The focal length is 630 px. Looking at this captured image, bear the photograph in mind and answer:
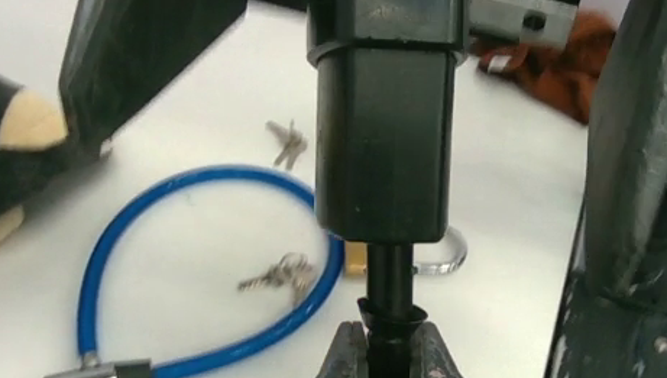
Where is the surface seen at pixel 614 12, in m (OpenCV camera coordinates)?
(0.338, -0.211, 0.740)

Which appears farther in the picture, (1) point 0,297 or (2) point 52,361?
(1) point 0,297

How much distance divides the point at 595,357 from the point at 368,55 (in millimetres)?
408

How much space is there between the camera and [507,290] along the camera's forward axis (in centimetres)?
47.9

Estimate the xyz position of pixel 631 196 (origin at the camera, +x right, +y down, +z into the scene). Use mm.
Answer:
(47, 1, 94)

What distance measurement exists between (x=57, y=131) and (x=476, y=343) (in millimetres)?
338

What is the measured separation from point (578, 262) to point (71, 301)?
39.0 centimetres

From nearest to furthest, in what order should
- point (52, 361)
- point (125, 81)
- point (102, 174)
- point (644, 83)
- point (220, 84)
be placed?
point (644, 83)
point (125, 81)
point (52, 361)
point (102, 174)
point (220, 84)

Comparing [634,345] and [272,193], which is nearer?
[634,345]

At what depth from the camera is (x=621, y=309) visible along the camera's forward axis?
46.9 cm

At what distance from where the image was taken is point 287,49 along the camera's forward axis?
2.356 feet

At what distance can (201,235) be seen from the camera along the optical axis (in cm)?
49.7

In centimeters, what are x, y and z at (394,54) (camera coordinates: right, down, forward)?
(1.0, -2.1, 10.1)

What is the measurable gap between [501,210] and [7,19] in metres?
0.546

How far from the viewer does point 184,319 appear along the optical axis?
1.434 ft

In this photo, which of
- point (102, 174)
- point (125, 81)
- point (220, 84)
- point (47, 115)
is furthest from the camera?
point (220, 84)

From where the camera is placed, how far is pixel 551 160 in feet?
2.013

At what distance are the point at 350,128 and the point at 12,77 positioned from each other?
61.4 cm

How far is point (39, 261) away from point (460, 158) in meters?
0.366

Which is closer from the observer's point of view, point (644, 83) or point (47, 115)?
point (644, 83)

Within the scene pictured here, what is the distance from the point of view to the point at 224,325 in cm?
43.5

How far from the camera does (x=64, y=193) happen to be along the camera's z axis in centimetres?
52.0

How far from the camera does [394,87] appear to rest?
10.2 cm
